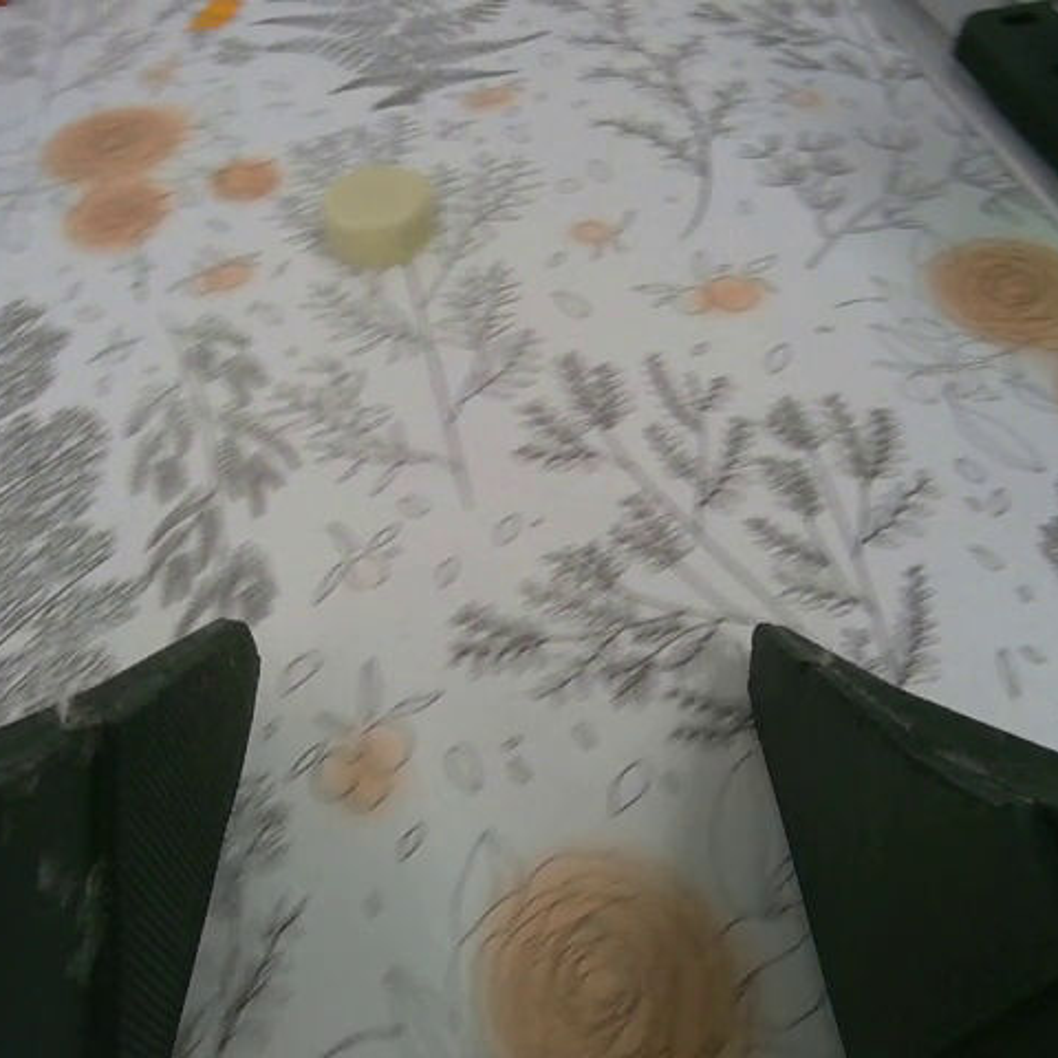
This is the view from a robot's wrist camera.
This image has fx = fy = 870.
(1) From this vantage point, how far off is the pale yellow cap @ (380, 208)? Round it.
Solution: 23 centimetres from the camera.
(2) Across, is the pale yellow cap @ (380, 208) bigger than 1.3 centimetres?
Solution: yep
